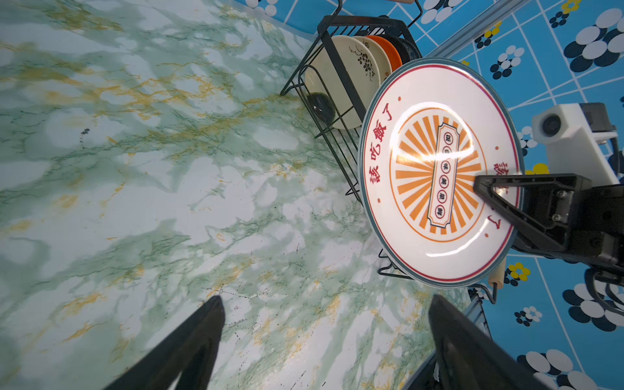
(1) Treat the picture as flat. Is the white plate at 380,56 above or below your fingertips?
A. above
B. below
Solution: A
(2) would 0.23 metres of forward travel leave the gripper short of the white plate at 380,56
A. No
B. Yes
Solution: B
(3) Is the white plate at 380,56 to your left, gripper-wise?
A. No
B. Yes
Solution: A
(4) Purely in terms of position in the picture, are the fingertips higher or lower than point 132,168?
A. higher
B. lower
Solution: B
